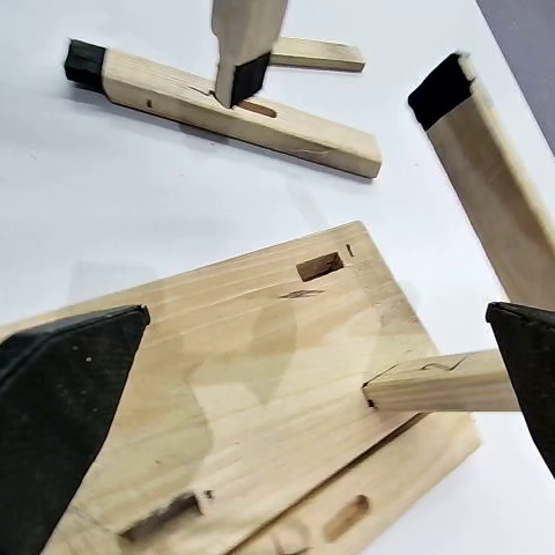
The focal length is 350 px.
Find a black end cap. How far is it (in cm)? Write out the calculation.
Pixel: (84, 58)
Endpoints: (82, 84), (92, 44)
Apparent size = √((92 - 82)² + (84 - 44)²) = 41 px
Real size ≈ 3.1 cm
Distance from the camera = focal length × real size / apparent size = 350 × 3.1 / 41 = 26.5 cm
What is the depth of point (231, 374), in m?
0.200
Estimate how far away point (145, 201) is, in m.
0.252
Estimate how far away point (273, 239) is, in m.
0.273
